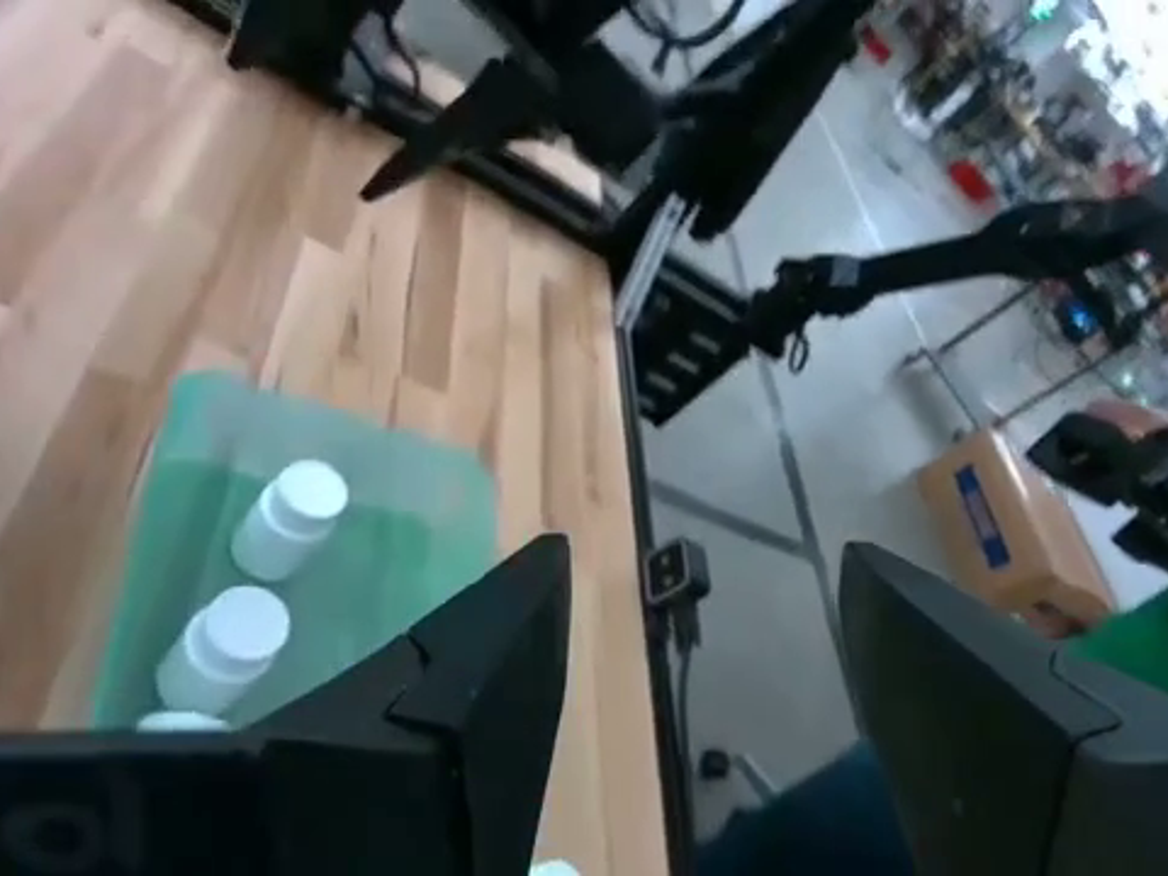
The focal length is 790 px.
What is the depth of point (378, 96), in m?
0.75
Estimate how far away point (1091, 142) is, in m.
5.32
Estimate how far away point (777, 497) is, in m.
2.76
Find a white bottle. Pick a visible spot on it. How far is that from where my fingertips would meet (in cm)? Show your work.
Where the fingertips would meet: pixel (718, 583), depth ≈ 11.0 cm
White bottle: pixel (290, 519), depth ≈ 40.3 cm
Forward = object depth - fingertip depth = 40.3 - 11.0 = 29.3 cm
Right of the fingertips ≈ -19.2 cm
Down from the fingertips ≈ 1.9 cm
Straight-line distance = √(forward² + right² + down²) = √(29.3² + (-19.2)² + 1.9²) = 35.1 cm
